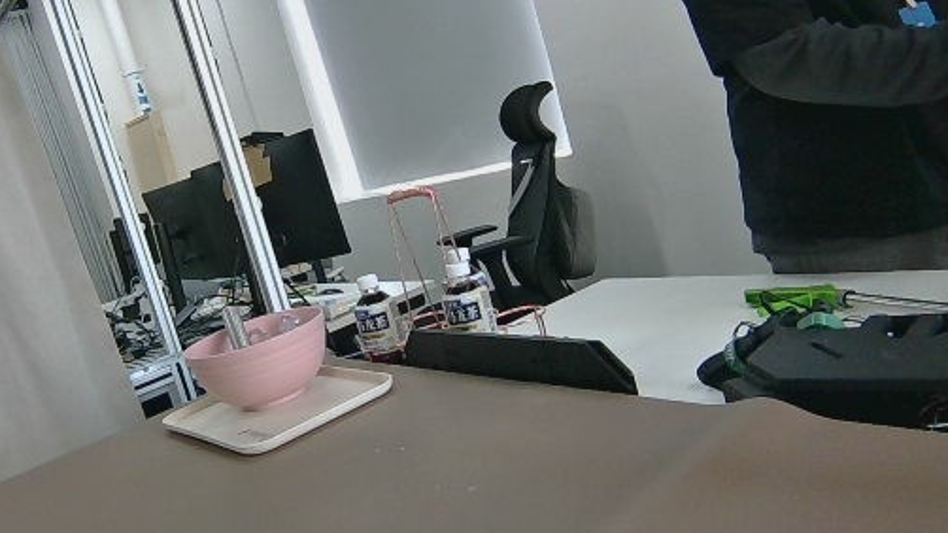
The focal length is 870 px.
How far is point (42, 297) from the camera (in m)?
1.773
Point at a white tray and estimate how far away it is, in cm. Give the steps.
Position in the image: (340, 390)
Edges: (190, 436), (389, 383)
Size in the image = √((389 − 190)² + (436 − 383)²) = 206 px
Physical size ≈ 25.9 cm
Distance = focal length × physical size ÷ size in the image = 870 × 25.9 ÷ 206 = 109.4 cm
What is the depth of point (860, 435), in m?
0.626
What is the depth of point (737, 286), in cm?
145.1
